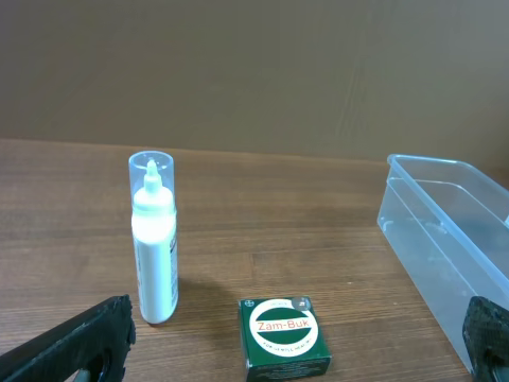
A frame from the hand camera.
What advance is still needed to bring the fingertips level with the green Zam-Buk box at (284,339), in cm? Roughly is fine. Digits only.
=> 12
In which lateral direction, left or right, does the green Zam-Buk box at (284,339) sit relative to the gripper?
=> left
